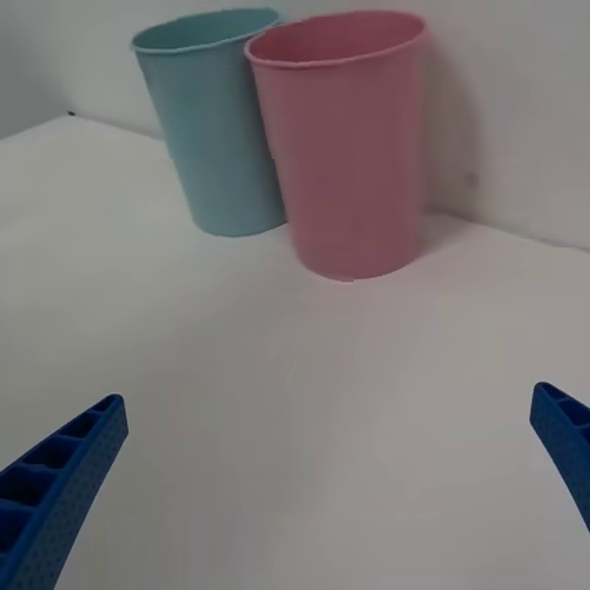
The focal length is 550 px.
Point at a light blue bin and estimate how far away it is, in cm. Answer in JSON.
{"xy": [223, 138], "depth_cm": 57.0}
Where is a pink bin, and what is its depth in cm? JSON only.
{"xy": [351, 149], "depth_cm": 46.8}
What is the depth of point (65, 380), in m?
0.485
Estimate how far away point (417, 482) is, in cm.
36.5
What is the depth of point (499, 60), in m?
0.495
